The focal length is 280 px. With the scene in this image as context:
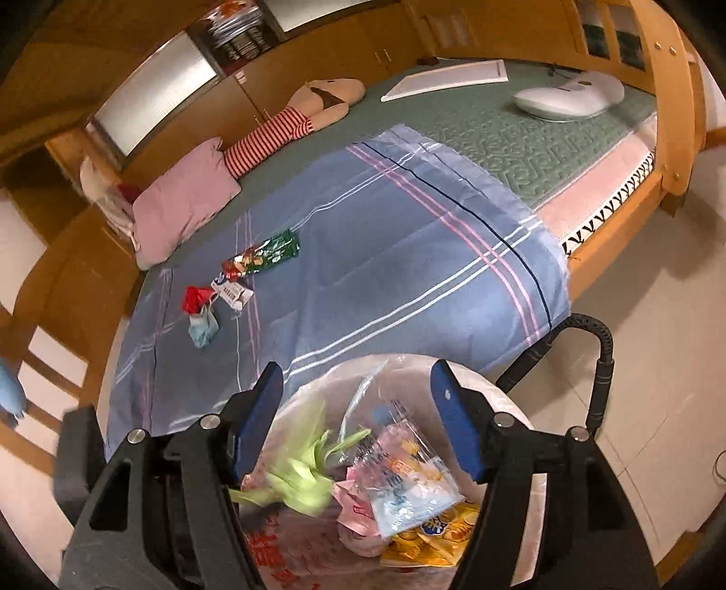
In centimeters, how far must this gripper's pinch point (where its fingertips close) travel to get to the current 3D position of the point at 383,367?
10.6

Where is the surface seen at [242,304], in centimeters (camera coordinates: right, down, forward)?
(-20.4, 1.8, 45.3)

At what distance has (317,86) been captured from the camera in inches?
37.72

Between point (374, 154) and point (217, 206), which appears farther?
point (217, 206)

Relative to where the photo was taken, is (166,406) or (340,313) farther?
(166,406)

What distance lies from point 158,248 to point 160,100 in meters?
0.946

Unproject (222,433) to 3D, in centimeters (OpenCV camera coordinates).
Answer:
(-4.0, 4.0, 6.7)

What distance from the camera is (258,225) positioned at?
634mm

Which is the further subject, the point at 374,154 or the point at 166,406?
the point at 374,154

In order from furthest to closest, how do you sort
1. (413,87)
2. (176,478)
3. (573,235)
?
(413,87) > (573,235) > (176,478)

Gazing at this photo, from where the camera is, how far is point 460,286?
299 mm

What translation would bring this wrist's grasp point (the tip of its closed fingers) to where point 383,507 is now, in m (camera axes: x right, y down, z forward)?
(0.019, 0.147, 0.059)

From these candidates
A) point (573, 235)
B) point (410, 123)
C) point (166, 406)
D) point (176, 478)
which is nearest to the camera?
point (176, 478)

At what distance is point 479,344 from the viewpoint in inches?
11.02

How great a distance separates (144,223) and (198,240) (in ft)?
1.219

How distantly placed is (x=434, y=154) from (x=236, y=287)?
17.45 inches

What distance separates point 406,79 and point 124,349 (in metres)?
1.583

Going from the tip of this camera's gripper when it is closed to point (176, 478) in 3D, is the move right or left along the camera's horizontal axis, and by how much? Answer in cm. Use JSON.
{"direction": "left", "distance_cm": 5.2}

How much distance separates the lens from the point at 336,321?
13.46 inches

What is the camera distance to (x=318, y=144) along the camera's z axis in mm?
843

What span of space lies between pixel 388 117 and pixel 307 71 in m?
0.829

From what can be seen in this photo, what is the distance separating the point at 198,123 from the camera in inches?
43.24

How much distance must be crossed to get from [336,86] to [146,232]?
1.007 meters

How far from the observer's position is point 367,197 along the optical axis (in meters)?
0.485

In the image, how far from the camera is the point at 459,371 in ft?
0.618

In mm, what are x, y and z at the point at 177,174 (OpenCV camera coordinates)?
(-796, -522, 943)

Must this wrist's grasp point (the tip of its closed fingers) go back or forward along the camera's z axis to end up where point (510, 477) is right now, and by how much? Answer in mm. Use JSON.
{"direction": "back", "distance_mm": 79}
